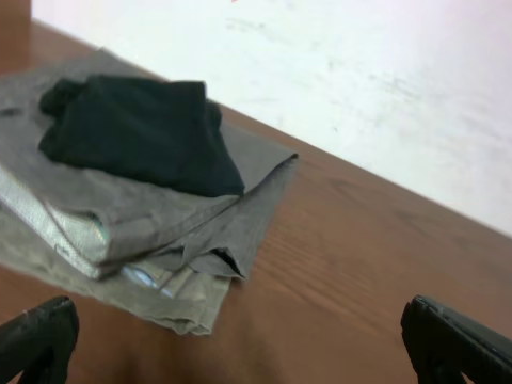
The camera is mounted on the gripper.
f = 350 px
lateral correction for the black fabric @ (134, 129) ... left
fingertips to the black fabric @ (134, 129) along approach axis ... 9 in
